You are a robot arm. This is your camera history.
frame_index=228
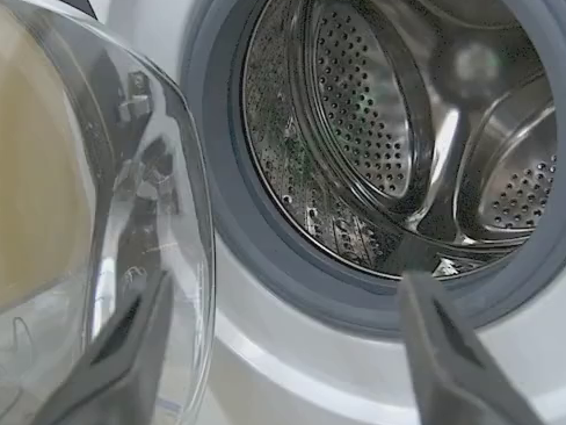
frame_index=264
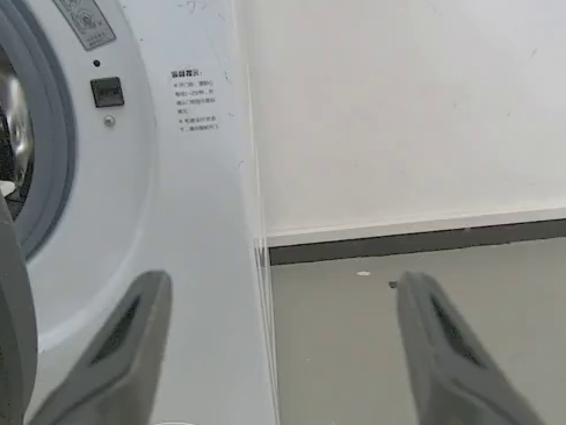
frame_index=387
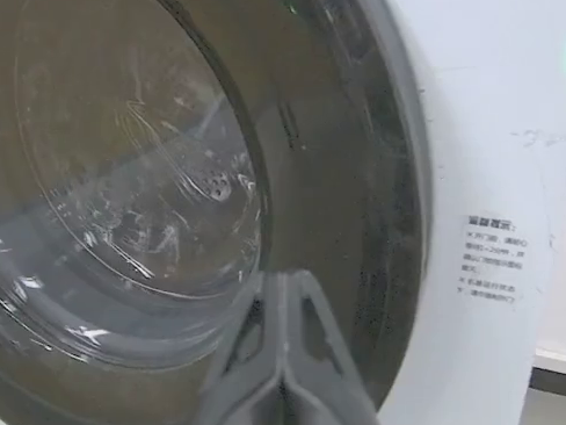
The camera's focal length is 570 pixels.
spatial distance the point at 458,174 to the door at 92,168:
28 centimeters
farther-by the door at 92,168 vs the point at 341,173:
18 centimeters
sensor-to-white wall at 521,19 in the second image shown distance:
93 centimeters
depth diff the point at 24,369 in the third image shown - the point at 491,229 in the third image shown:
17 centimeters
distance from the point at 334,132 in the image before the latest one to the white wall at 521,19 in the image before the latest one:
34 centimeters
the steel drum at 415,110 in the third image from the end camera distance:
80 centimeters
